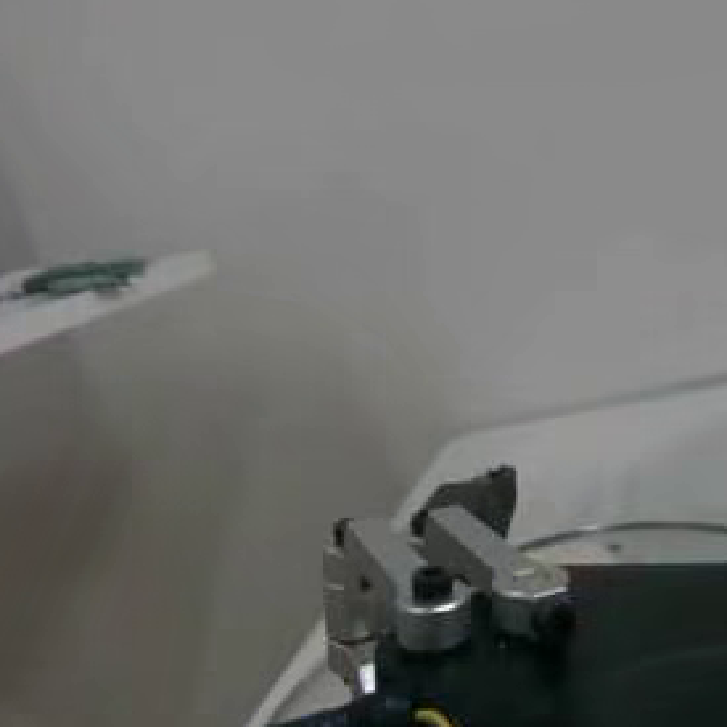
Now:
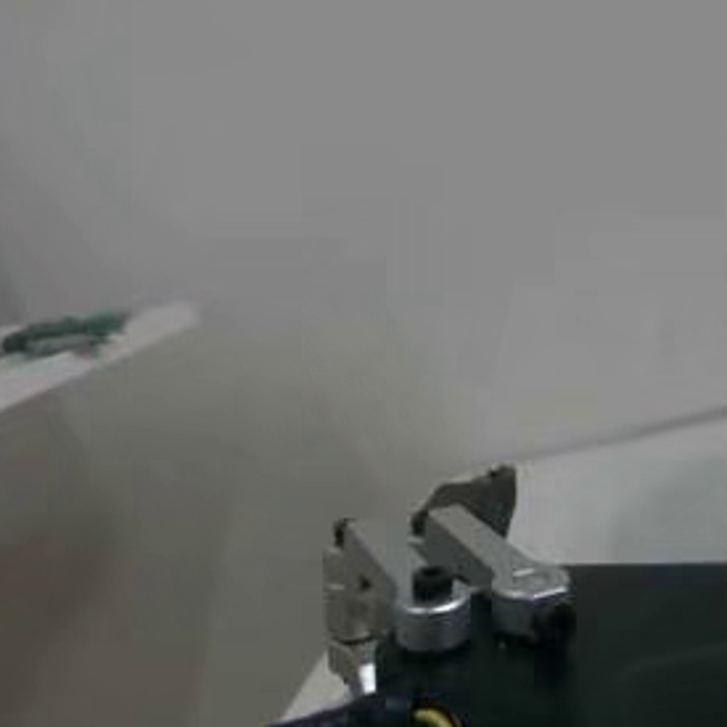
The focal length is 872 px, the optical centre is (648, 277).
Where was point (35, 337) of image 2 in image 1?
[56, 277]
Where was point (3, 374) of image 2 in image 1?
[25, 312]
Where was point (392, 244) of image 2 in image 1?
[408, 201]
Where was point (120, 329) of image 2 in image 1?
[140, 272]
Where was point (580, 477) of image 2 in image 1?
[590, 436]
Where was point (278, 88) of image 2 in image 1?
[298, 42]
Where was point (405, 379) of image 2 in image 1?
[418, 336]
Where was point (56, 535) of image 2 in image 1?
[72, 482]
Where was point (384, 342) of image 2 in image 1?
[398, 299]
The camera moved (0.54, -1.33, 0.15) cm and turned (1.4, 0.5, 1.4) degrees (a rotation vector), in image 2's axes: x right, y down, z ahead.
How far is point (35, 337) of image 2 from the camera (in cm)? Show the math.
Same point in image 1: (56, 277)
Lens distortion: too large to triangulate
Depth by eye ≈ 55.5 cm
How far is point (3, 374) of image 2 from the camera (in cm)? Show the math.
Same point in image 1: (25, 312)
Lens distortion: too large to triangulate
Depth by eye ≈ 49.1 cm
